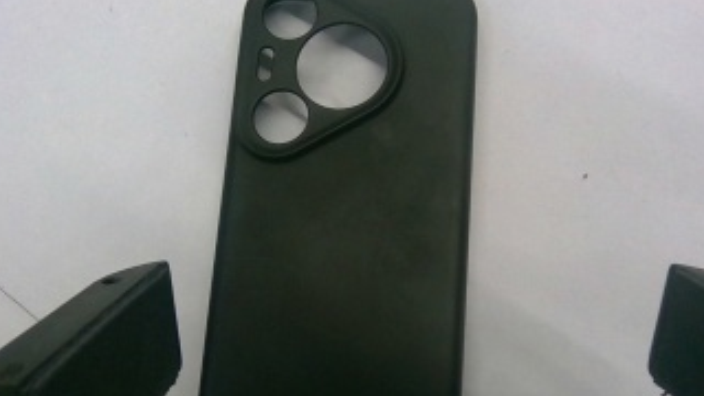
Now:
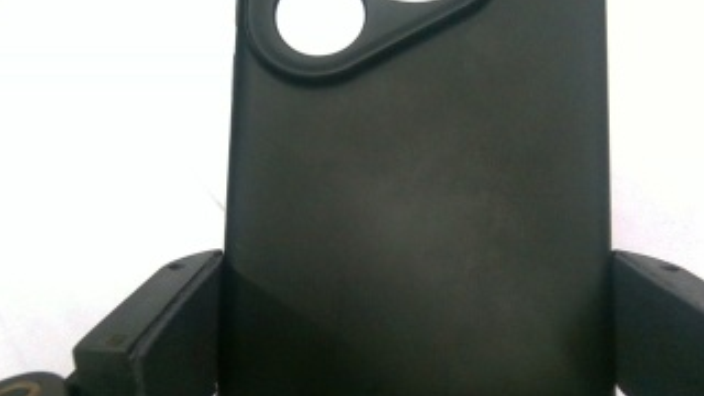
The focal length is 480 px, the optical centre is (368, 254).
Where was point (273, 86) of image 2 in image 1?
moved
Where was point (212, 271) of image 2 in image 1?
on the gripper
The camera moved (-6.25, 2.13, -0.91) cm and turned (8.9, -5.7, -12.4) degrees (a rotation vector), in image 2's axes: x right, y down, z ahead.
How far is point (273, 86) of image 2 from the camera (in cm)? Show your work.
In image 1: it moved, so can't triangulate
Estimated depth ≈ 8.6 cm
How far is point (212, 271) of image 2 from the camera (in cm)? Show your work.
In image 1: it moves with the camera, so can't triangulate
Estimated depth ≈ 7.9 cm
